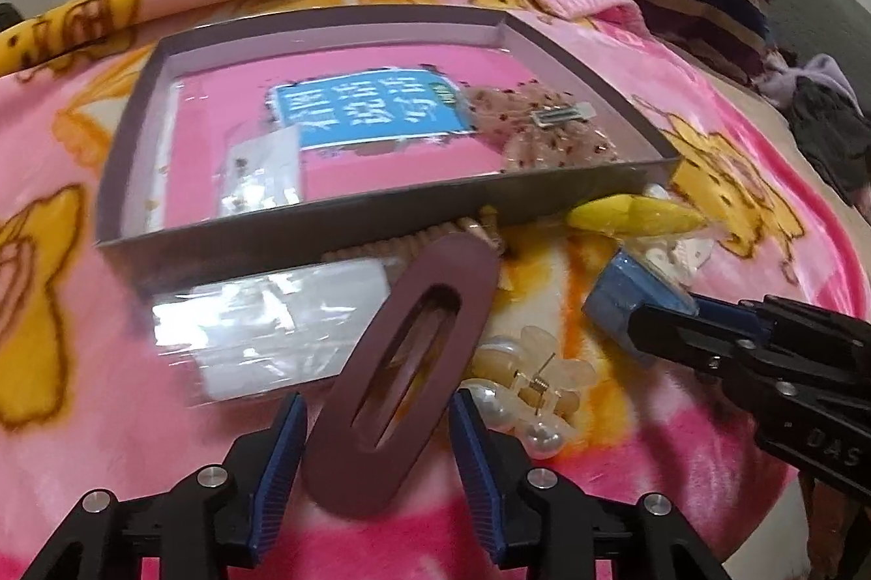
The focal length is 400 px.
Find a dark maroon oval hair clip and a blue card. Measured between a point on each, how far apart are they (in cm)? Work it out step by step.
Dark maroon oval hair clip: at (353, 464), depth ≈ 10.8 cm
Blue card: at (368, 105), depth ≈ 22.5 cm
Gap across the image ≈ 16.8 cm
Depth gap = 22.5 − 10.8 = 11.7 cm
Total distance = √(gap across the image² + depth gap²) = √(16.8² + 11.7²) = 20.5 cm
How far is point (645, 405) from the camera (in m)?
0.14
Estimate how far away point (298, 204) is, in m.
0.13
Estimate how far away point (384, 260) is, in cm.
14.9
